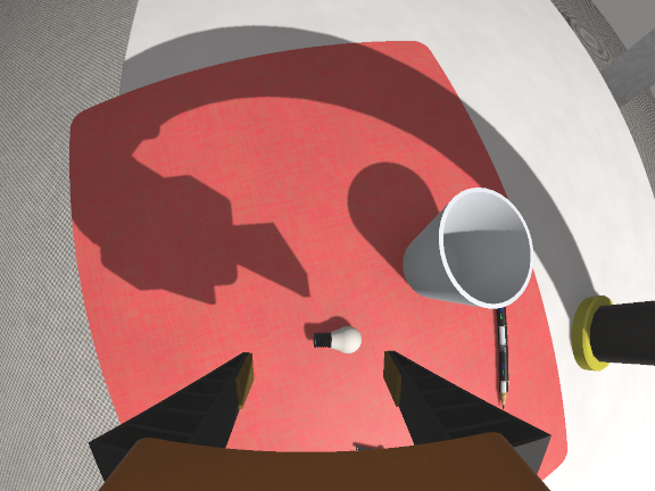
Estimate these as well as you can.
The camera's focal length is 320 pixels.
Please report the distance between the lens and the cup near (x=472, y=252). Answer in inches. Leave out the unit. 9.8
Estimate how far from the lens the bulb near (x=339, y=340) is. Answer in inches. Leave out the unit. 8.8
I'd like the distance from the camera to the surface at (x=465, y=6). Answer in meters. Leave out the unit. 0.374
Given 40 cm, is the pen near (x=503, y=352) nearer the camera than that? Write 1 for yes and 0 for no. 1
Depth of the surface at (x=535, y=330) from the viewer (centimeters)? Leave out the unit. 27.4
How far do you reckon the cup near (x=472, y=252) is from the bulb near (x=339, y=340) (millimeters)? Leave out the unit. 130
